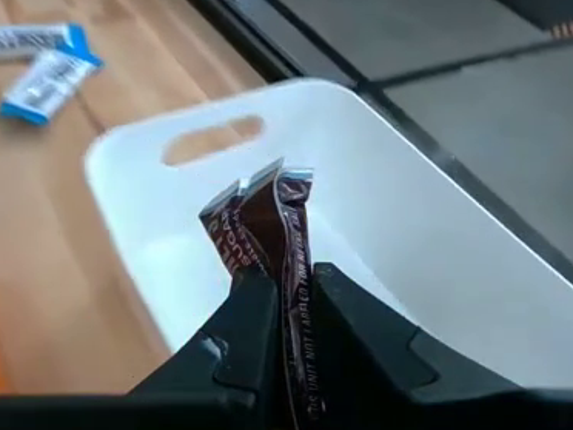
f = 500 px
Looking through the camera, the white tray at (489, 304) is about 0.225 metres away.
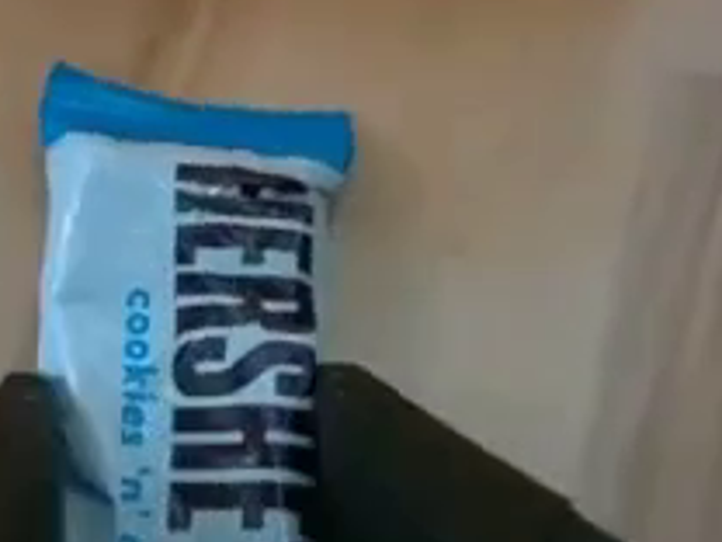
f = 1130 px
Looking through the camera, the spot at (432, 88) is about 0.111 metres away.
